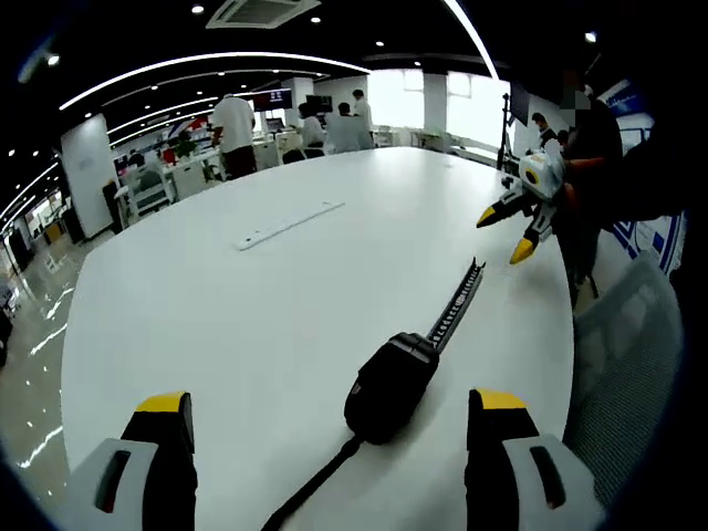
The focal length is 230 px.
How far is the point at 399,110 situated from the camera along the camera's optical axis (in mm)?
4618

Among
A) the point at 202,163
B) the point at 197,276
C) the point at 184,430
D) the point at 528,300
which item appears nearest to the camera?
the point at 184,430

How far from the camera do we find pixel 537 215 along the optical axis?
0.287 meters

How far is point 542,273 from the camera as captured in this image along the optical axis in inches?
14.07

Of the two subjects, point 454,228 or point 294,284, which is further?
point 454,228

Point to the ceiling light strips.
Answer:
[211, 56]

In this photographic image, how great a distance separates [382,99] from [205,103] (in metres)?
4.864

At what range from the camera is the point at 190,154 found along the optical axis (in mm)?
2618

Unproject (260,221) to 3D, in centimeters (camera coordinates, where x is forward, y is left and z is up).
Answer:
(53.1, 19.5, 14.2)

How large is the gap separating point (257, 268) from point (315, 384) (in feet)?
0.765

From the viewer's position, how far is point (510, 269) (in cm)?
36.8

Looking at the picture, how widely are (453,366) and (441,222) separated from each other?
0.391 meters

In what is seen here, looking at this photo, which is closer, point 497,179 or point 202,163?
point 497,179

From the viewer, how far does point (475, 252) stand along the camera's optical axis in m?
0.411

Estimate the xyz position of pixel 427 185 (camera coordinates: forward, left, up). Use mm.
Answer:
(791, -325, 359)

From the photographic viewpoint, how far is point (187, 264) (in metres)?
0.398

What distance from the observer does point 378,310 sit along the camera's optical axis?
0.300 metres

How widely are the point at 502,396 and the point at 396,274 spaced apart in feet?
0.938
